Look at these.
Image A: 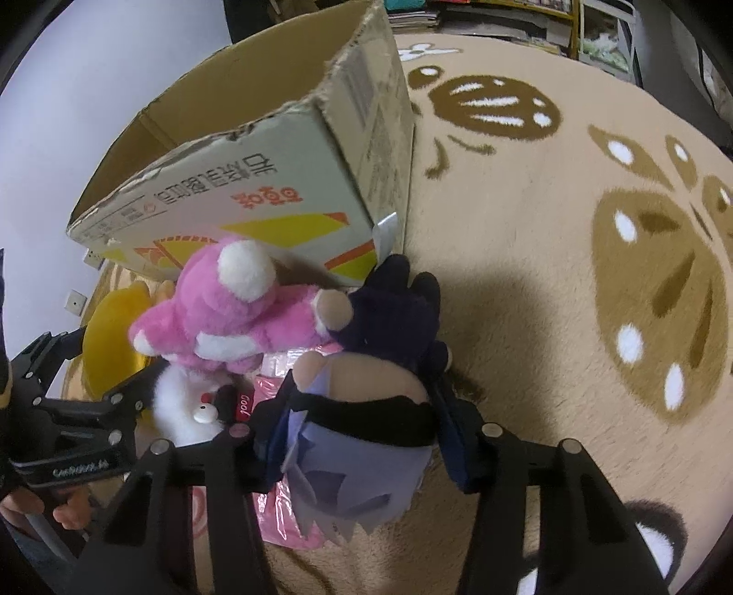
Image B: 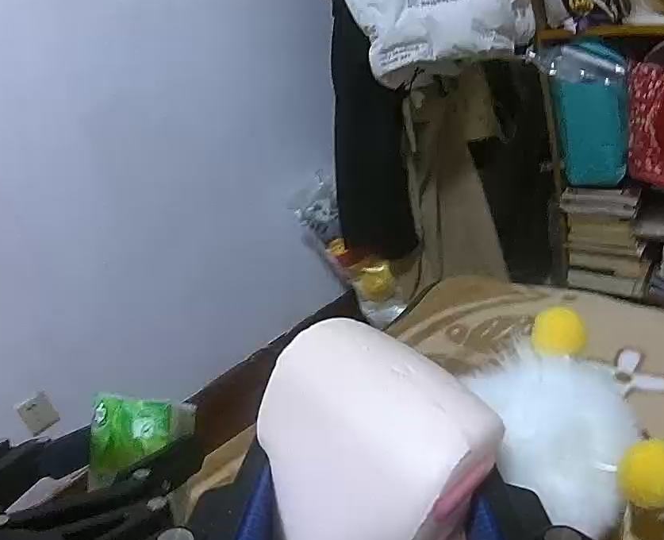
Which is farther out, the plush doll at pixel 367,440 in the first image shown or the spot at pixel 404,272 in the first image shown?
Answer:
The spot at pixel 404,272 in the first image shown
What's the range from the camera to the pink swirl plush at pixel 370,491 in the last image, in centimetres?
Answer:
Around 8.7 centimeters
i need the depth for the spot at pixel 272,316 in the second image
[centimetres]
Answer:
Around 138.3 centimeters
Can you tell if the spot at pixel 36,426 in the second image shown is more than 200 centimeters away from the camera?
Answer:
No
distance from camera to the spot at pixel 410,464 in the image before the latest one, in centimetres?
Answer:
Around 7.9 centimeters
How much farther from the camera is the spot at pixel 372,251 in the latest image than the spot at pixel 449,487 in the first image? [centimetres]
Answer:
114.5 centimeters
